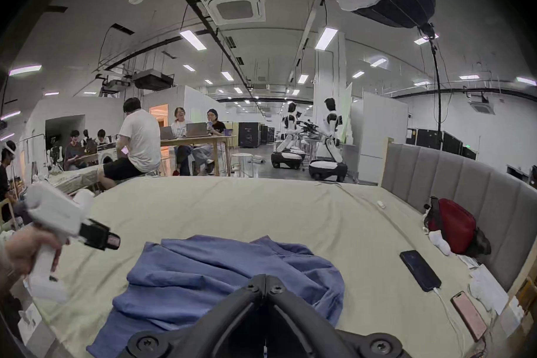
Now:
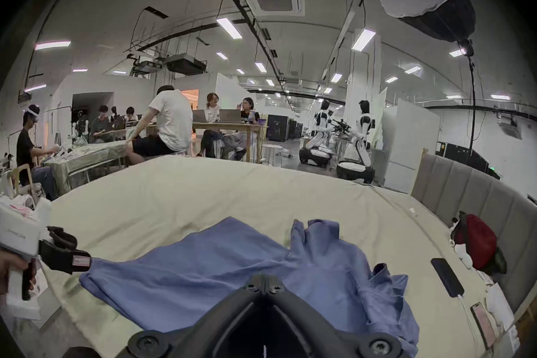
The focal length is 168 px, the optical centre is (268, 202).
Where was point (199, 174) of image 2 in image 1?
[165, 194]
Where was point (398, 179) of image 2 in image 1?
[372, 171]
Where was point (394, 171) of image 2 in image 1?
[366, 164]
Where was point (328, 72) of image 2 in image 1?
[294, 74]
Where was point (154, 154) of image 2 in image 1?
[124, 177]
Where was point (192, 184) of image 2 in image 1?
[157, 206]
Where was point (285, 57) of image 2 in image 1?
[251, 63]
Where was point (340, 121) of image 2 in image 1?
[307, 122]
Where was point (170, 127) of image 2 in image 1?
[139, 150]
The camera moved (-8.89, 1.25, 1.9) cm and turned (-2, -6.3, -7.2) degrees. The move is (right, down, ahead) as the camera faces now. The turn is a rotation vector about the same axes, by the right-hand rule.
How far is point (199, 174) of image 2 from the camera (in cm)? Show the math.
Same point in image 1: (165, 194)
Lens distortion: too large to triangulate
Depth by eye: about 81.0 cm
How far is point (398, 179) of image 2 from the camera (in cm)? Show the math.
Same point in image 1: (372, 171)
Lens distortion: too large to triangulate
Depth by eye: about 251.1 cm
